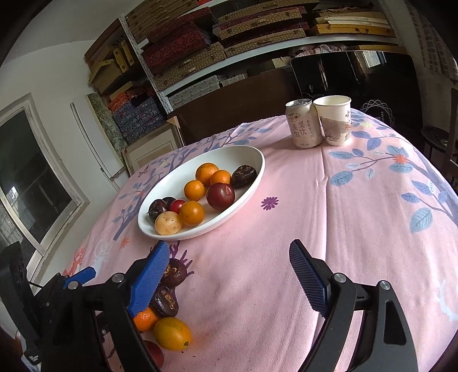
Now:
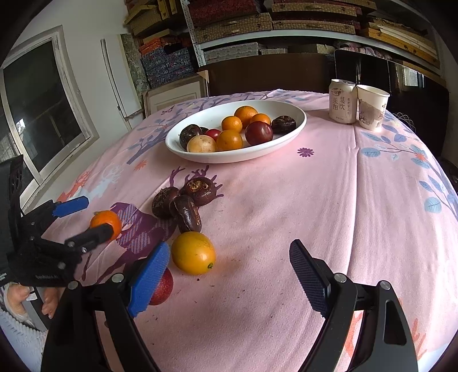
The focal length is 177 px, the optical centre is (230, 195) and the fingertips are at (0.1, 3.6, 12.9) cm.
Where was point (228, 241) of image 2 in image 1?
[202, 318]
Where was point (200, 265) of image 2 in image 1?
[179, 344]
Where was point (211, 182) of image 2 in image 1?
[180, 263]
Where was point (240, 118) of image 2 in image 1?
[200, 180]
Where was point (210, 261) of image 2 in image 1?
[186, 340]
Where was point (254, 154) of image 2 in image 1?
[218, 223]
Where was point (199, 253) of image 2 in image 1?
[176, 335]
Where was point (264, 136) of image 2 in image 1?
[225, 198]
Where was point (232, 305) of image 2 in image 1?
[211, 371]
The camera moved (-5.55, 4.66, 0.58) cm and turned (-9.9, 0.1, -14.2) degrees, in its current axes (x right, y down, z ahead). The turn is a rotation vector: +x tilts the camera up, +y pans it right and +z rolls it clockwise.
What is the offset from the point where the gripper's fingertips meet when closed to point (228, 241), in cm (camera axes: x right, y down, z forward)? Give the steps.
Same point in image 1: (202, 318)
Lens distortion: too large to triangulate
Depth ≈ 16.4 cm
Right of the camera = (x - centre x) * depth / focal length = (228 - 230) * 16.4 / 177 = -0.2 cm
Down from the camera = (y - centre y) * depth / focal length = (241 - 195) * 16.4 / 177 = 4.3 cm
From the fingertips = (right, down, depth) - fingertips = (-0.2, 4.3, 16.4) - (0.1, 3.6, 12.9) = (-0.3, 0.7, 3.5) cm
Between the fingers? no
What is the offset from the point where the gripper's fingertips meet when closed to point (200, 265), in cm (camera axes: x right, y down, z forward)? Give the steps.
Same point in image 1: (179, 344)
Lens distortion: too large to triangulate
Depth ≈ 12.7 cm
Right of the camera ≈ -2.3 cm
Down from the camera ≈ 5.4 cm
From the fingertips = (right, down, depth) - fingertips = (-2.3, 5.4, 12.7) - (0.1, 3.6, 12.9) = (-2.4, 1.8, -0.2) cm
Between the fingers? maybe
